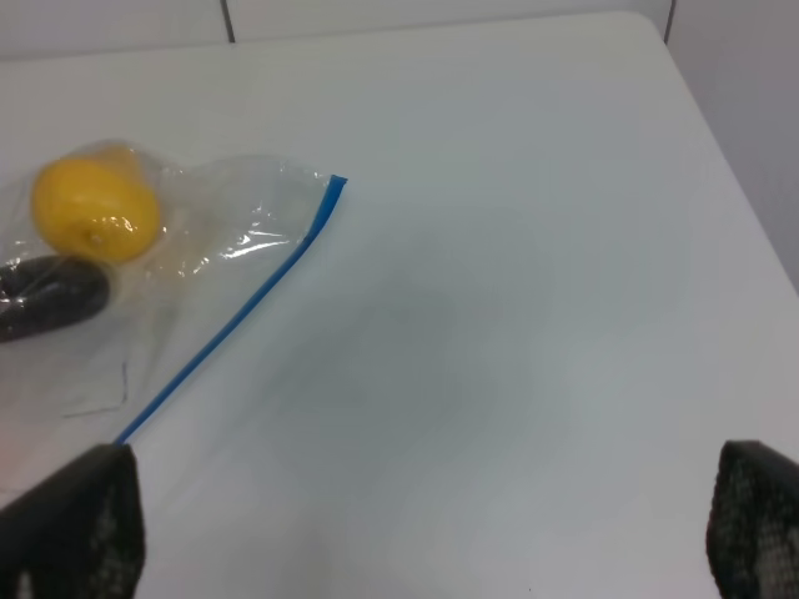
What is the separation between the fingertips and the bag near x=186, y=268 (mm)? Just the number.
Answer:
432
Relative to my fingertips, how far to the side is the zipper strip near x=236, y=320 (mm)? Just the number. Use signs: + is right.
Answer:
-107
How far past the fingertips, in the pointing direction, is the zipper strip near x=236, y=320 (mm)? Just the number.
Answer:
347
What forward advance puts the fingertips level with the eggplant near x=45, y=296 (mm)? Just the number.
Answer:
363
